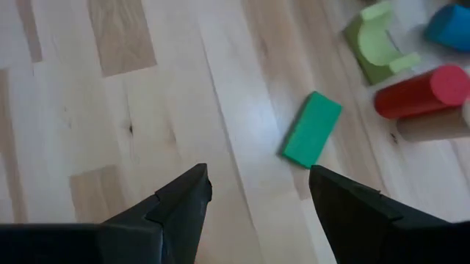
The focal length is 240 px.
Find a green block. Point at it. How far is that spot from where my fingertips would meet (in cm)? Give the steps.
Where the fingertips would meet: at (262, 173), depth ~ 10.9 cm
Green block: at (312, 127), depth ~ 19.6 cm
Ahead = object depth - fingertip depth = 19.6 - 10.9 = 8.7 cm
Right of the fingertips ~ 4.9 cm
Down from the fingertips ~ -2.3 cm
Total distance = sqrt(ahead**2 + right**2 + down**2) = sqrt(8.7**2 + 4.9**2 + (-2.3)**2) = 10.2 cm
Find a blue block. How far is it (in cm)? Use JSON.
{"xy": [448, 30], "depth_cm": 20.6}
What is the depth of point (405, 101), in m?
0.188
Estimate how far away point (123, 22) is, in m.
0.207
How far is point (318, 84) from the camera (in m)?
0.216
